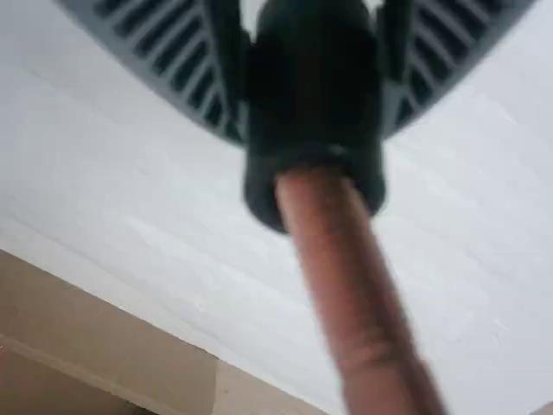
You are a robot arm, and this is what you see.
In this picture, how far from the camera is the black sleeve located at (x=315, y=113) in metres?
0.073 m
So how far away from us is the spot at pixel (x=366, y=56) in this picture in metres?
0.080 m
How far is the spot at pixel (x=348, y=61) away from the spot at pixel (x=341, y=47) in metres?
0.003 m
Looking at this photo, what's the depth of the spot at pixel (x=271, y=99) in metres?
0.078 m
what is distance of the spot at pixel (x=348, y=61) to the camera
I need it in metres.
0.077 m
